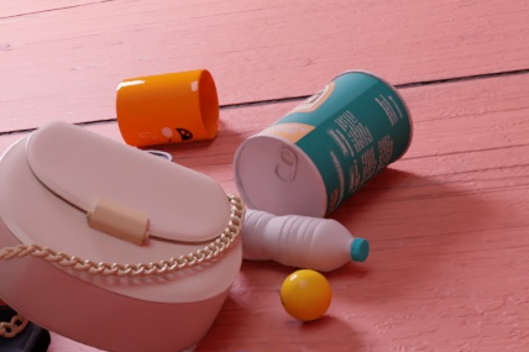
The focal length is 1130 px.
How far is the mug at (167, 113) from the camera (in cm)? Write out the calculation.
Edges: (116, 108), (219, 108)
True size ~ 11.6 cm
Apparent size = 219 - 116 = 103 px
Depth = focal length * true size / apparent size = 1130 * 11.6 / 103 = 127.3 cm
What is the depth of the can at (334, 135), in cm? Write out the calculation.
Edges: (248, 206), (402, 98)
True size ~ 17.3 cm
Apparent size = sqrt((402 - 248)**2 + (206 - 98)**2) = 188 px
Depth = focal length * true size / apparent size = 1130 * 17.3 / 188 = 104.0 cm
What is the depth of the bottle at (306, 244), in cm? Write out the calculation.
Edges: (241, 232), (369, 251)
True size ~ 11.0 cm
Apparent size = sqrt((369 - 241)**2 + (251 - 232)**2) = 129 px
Depth = focal length * true size / apparent size = 1130 * 11.0 / 129 = 96.4 cm
